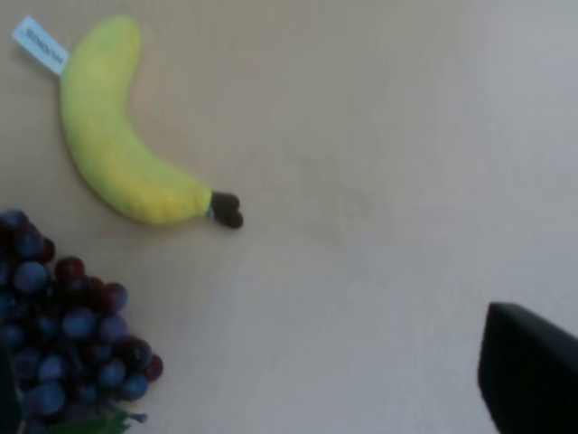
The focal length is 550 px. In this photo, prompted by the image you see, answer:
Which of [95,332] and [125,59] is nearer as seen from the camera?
[95,332]

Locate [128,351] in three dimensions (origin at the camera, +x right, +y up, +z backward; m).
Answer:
(-0.100, -0.074, -0.337)

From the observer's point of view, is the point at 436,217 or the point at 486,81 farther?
the point at 486,81

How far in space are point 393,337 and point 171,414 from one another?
6.16 inches

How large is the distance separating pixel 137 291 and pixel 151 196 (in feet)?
0.225

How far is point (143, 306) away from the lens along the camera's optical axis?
378 millimetres

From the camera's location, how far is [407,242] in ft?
1.334

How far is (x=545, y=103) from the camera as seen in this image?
0.452 m

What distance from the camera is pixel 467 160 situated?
431 millimetres

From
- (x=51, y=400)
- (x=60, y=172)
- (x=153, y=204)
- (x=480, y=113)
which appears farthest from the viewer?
(x=480, y=113)

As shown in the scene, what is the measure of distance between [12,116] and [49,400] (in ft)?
0.728

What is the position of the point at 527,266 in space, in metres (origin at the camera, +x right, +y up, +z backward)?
(0.171, -0.028, -0.409)

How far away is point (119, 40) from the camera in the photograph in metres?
0.403

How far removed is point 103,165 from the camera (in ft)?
1.180

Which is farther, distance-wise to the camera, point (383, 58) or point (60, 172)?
point (383, 58)

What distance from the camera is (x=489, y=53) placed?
1.517ft

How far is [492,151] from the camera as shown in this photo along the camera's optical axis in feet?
1.426

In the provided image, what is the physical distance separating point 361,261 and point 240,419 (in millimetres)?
135

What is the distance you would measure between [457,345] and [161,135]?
0.863ft

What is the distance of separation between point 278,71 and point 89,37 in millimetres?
141

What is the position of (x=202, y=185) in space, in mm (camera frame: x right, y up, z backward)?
(-63, 29, -381)

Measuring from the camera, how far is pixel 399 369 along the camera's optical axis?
0.379 metres

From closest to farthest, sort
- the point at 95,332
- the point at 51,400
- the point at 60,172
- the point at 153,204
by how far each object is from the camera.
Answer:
the point at 51,400, the point at 95,332, the point at 153,204, the point at 60,172
